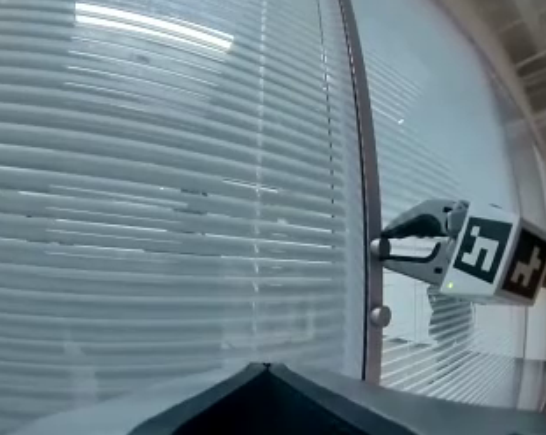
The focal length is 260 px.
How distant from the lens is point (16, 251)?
6.29 inches

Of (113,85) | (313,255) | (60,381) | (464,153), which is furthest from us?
(464,153)

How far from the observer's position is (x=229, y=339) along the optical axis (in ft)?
0.789

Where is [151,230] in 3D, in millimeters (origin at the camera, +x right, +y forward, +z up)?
(-110, 227, -11)

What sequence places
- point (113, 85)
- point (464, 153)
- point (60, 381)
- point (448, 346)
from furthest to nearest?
point (464, 153)
point (448, 346)
point (113, 85)
point (60, 381)

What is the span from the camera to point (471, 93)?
0.764 metres

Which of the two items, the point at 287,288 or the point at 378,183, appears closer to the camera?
the point at 287,288

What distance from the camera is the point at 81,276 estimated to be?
0.607 feet

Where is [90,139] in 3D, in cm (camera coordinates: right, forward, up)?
(-16.7, 21.2, 7.5)

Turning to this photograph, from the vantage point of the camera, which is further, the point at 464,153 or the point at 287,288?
the point at 464,153

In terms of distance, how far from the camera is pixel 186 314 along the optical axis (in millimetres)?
225

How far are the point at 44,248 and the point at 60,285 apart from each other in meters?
0.033

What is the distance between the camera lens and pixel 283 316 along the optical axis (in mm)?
279

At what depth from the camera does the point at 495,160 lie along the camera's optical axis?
767 mm

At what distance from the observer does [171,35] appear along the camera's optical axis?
0.266 m

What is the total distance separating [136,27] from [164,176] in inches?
7.14

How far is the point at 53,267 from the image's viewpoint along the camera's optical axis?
0.174 meters

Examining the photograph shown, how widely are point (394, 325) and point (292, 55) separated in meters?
0.444

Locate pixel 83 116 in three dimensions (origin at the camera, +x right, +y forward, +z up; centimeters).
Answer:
(-17.6, 21.0, 9.8)

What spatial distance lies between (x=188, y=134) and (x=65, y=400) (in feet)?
0.905

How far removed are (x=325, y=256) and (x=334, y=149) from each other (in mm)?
154

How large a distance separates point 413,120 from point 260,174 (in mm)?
395

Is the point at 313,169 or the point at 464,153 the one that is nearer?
the point at 313,169
